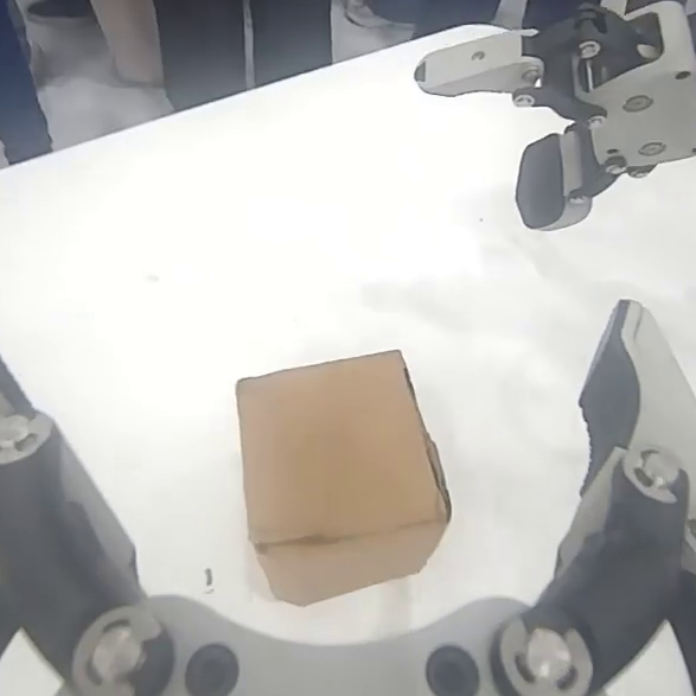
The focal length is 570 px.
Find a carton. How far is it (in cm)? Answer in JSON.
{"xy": [336, 472], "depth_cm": 23.8}
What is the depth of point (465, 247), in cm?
43.2
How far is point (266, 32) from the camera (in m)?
1.16
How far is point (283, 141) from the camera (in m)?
0.51
